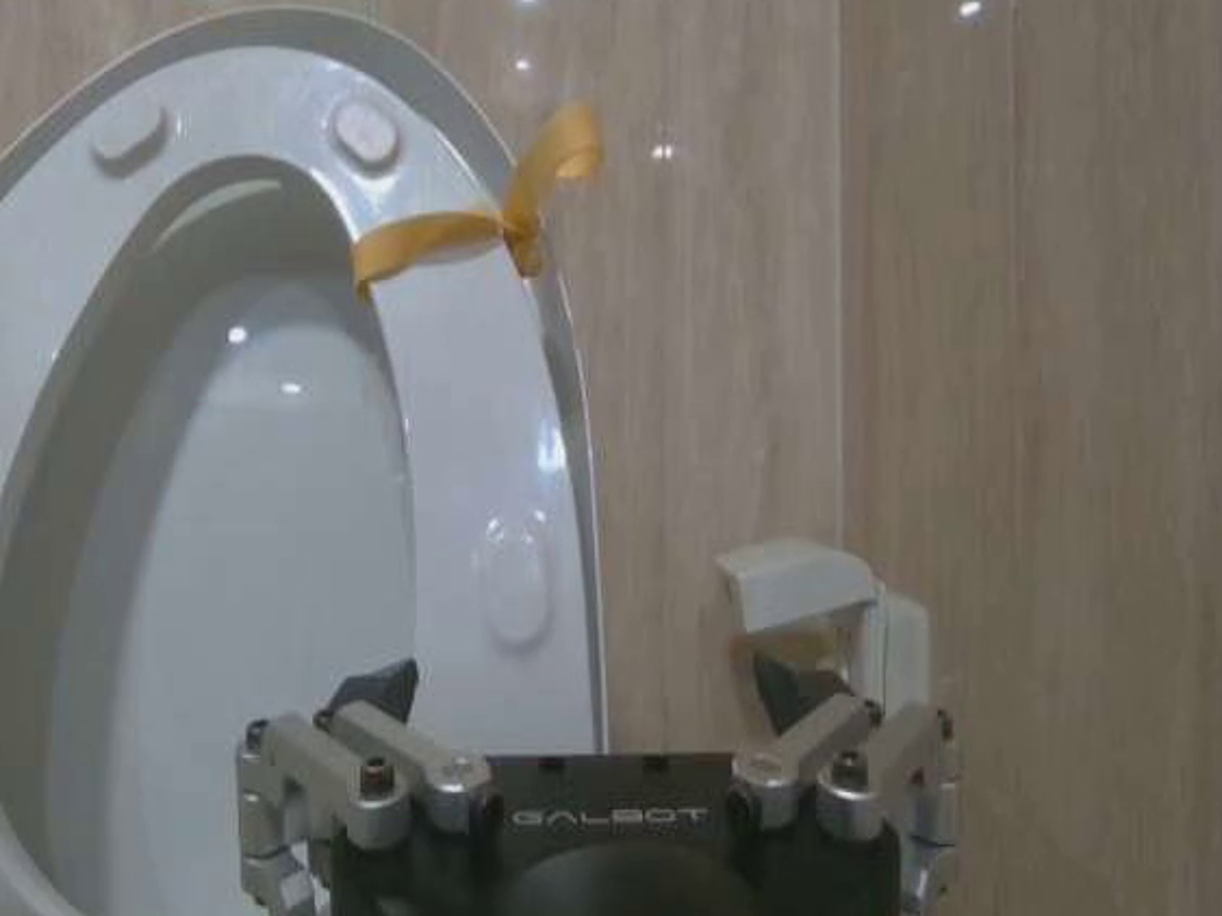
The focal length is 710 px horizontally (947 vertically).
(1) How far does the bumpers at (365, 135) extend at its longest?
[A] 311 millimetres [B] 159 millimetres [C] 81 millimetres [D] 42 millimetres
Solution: [D] 42 millimetres
